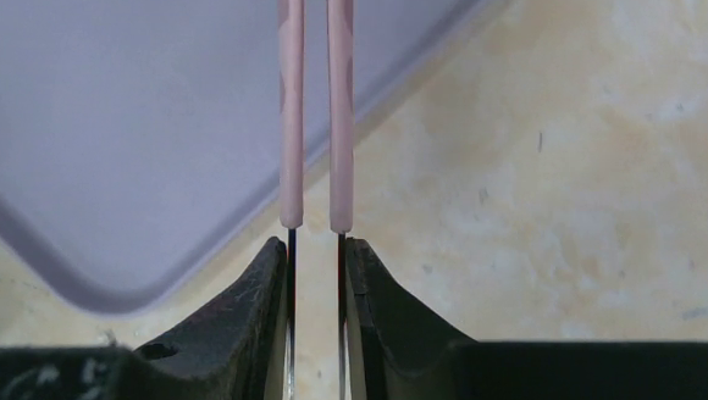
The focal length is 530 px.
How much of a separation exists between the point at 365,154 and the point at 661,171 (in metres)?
0.121

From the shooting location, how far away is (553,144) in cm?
21.6

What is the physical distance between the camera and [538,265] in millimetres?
226

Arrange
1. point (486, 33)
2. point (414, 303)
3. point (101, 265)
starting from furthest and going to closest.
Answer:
point (101, 265)
point (486, 33)
point (414, 303)

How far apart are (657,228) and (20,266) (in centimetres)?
27.5

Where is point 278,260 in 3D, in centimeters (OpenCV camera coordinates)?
(-1.7, 1.4, 12.2)

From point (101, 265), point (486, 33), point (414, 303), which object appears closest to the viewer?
point (414, 303)

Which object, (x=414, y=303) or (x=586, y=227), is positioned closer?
(x=414, y=303)

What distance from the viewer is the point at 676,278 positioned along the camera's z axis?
227 millimetres

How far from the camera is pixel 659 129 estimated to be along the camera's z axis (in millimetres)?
214

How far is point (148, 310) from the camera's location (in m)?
0.230

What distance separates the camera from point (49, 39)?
208mm

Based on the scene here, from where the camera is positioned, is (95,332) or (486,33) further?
(95,332)

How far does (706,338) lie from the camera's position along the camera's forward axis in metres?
0.240

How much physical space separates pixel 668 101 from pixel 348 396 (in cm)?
18.3

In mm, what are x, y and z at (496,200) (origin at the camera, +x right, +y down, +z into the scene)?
(59, 0, 221)

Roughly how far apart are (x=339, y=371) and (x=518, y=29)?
0.531 feet

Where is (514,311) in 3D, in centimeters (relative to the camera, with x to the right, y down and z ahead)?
(6.9, 4.8, 23.1)

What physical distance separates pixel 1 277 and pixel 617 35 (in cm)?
28.0

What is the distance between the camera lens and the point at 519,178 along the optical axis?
0.718ft

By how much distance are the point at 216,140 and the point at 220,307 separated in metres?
0.133

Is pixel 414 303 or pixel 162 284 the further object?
pixel 162 284

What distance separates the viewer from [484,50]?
20.8 cm
